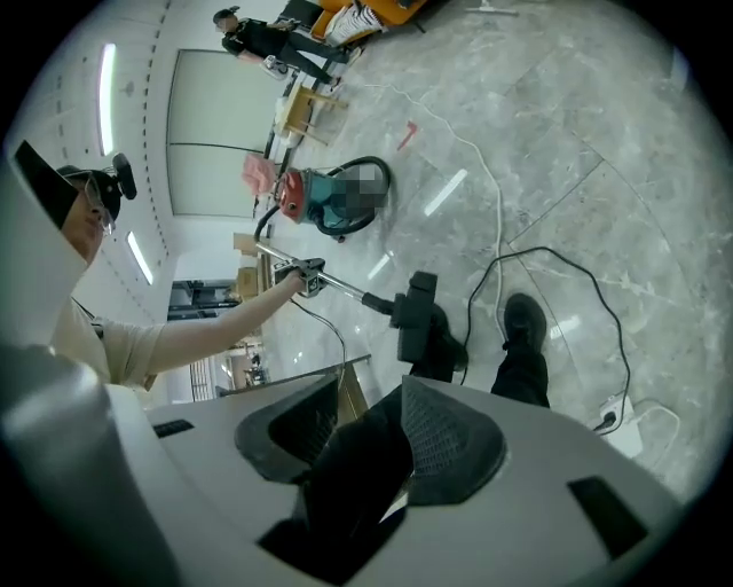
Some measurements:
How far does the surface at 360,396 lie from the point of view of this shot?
It's 77.2 cm away.

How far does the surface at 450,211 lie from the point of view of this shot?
It's 55.0 cm away.

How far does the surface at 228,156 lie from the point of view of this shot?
It's 228.1 cm away.

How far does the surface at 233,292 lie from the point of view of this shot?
It's 493.1 cm away.

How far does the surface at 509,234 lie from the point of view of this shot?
It's 41.0 cm away.

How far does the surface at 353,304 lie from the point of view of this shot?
It's 106.8 cm away.

